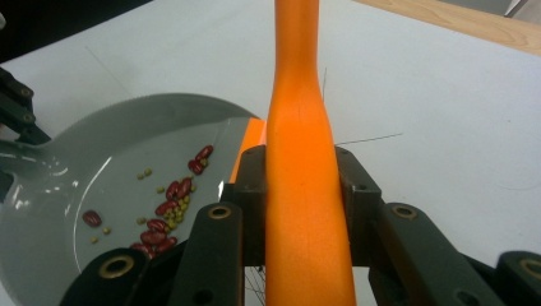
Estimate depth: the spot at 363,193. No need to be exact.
Around 8 cm
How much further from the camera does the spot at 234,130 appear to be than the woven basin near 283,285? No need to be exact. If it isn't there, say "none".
none
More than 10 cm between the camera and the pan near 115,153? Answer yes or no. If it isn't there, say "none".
Yes
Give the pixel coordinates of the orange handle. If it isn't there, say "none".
305,191
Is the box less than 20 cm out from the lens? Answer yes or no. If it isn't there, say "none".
none
